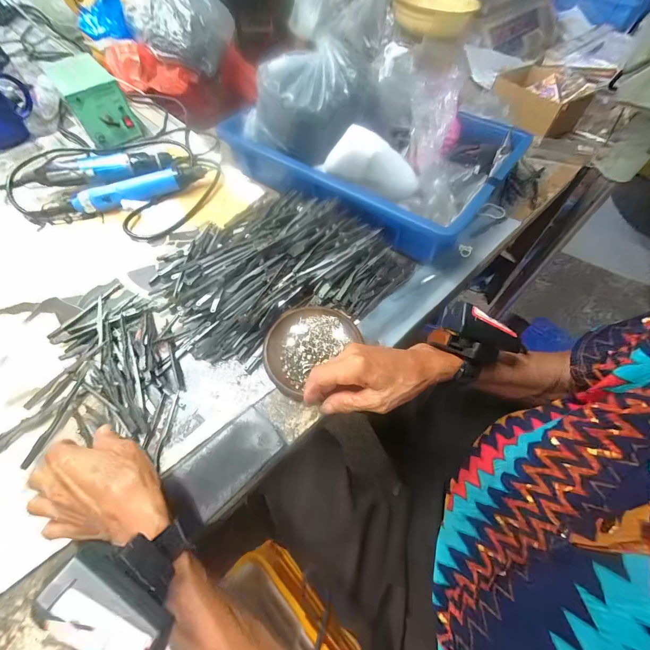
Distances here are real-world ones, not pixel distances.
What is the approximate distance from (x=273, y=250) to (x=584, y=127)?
706mm

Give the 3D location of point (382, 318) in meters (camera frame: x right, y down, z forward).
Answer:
(0.074, -0.008, 0.397)

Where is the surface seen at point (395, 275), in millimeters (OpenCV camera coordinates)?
(96, -68, 424)

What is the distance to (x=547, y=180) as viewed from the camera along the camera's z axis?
542 mm

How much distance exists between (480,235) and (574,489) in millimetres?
356

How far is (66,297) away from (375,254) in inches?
16.86

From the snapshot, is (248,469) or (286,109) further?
(286,109)

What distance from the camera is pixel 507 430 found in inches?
12.12

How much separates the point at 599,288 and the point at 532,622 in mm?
1402

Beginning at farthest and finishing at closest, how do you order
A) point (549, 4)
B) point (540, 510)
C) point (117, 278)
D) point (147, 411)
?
point (549, 4) > point (117, 278) > point (147, 411) > point (540, 510)

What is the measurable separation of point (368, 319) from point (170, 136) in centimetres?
55.4

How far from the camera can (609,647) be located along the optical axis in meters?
0.16

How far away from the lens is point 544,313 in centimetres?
118.7

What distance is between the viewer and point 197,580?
20.3 cm

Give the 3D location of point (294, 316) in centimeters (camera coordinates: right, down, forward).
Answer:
(-3.7, -1.1, 38.8)

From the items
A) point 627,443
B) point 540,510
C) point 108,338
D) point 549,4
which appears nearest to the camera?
point 627,443

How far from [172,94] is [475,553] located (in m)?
0.97

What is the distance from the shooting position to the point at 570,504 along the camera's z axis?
219mm

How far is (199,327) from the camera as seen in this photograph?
0.39 meters

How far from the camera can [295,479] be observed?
1.234 feet

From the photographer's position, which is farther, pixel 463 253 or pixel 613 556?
pixel 463 253

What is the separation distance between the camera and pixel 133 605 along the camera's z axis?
0.17m

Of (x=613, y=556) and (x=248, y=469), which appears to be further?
(x=248, y=469)
